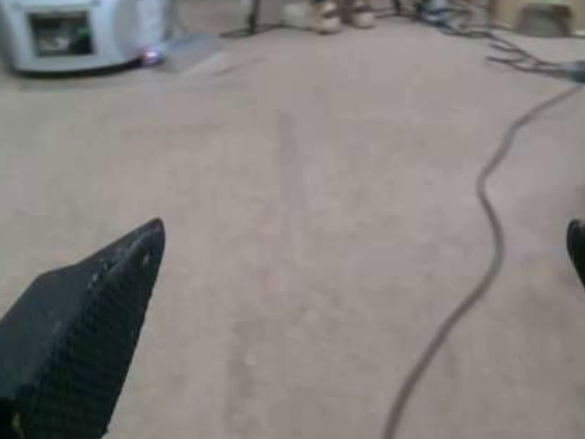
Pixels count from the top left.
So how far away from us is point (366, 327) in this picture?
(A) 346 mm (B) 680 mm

B

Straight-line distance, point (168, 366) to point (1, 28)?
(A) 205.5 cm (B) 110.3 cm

B

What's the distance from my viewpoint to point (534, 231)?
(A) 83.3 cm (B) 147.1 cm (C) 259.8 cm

A

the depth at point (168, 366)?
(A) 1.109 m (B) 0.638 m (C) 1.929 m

B

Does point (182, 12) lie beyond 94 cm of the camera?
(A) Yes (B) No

A

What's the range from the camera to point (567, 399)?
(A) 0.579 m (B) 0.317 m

A

